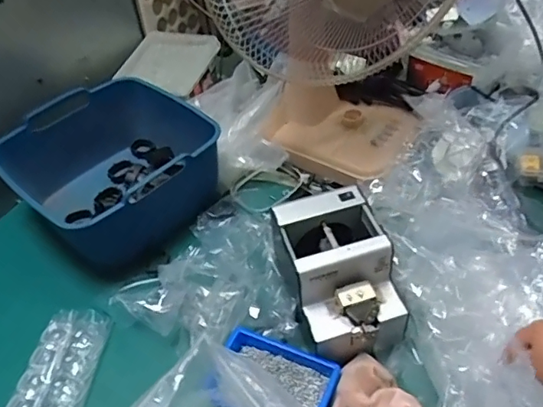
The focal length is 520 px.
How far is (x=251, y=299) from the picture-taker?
0.72 meters

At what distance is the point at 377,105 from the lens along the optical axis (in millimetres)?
971

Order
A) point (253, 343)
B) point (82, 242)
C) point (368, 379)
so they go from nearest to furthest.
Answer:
point (368, 379) → point (253, 343) → point (82, 242)

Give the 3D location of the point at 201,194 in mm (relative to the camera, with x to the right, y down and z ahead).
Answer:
(-119, -15, 891)

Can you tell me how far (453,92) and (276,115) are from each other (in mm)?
340

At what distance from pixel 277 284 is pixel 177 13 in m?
0.80

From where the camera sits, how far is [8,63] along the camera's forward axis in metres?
0.90

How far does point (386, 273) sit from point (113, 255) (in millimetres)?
451

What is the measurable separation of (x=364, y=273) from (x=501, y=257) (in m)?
0.21

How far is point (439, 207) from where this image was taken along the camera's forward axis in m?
0.75

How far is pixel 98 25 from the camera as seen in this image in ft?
3.43

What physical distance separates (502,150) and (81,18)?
2.680 feet

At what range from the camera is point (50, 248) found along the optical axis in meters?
0.86

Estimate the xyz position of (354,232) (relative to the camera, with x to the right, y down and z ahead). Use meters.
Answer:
(0.113, 0.040, 0.695)

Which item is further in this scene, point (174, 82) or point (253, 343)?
point (174, 82)

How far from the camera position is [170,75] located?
1055mm

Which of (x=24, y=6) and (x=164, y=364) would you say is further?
(x=24, y=6)

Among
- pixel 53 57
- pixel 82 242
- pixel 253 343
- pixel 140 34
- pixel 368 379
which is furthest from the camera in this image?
pixel 140 34

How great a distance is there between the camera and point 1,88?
90.0 cm

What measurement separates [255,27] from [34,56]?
43.6cm

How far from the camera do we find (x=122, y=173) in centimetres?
94.3

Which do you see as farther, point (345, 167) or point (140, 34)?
point (140, 34)

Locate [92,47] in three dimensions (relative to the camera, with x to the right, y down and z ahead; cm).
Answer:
(-35.5, -30.9, 103.9)
